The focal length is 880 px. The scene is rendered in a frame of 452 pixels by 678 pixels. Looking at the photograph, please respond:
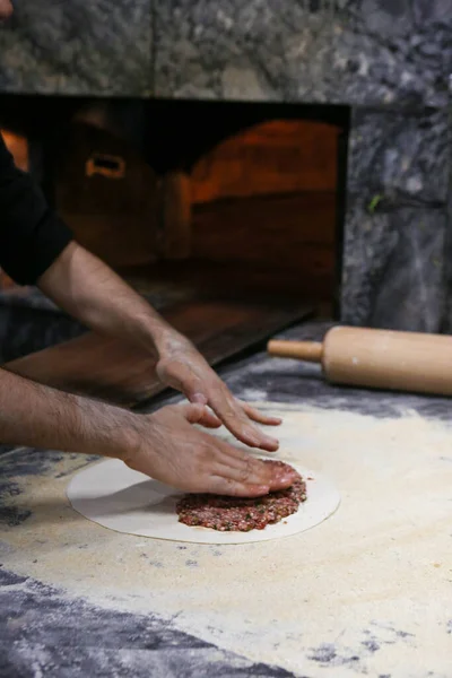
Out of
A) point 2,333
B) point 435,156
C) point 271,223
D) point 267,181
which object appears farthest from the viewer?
point 267,181

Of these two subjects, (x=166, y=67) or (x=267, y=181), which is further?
(x=267, y=181)

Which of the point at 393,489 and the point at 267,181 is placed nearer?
the point at 393,489

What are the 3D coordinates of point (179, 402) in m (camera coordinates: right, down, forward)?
(-0.13, 0.18, 2.40)

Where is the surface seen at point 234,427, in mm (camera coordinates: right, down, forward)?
(19, 195, 1926)

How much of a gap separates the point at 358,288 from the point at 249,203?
11.0 feet

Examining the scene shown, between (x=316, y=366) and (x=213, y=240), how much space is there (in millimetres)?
2629

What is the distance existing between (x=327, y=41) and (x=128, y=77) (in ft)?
2.46

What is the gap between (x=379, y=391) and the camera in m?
2.54

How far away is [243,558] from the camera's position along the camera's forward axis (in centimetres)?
153

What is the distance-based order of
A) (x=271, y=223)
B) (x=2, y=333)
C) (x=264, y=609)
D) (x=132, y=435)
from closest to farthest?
(x=264, y=609) < (x=132, y=435) < (x=2, y=333) < (x=271, y=223)

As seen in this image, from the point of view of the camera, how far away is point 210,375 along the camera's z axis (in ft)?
6.62

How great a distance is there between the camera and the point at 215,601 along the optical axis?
4.51ft

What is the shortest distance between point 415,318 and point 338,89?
0.87 metres

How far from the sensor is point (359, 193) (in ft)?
10.6

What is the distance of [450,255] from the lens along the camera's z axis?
3197 mm

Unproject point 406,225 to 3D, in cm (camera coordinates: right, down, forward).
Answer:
(66, -42, 320)

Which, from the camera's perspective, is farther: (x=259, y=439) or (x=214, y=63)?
(x=214, y=63)

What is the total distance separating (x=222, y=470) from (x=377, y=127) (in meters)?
1.85

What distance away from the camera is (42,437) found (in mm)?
1525

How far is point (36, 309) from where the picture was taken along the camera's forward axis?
379 centimetres

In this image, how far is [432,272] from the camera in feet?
10.5

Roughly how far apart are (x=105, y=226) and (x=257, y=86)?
1.55m
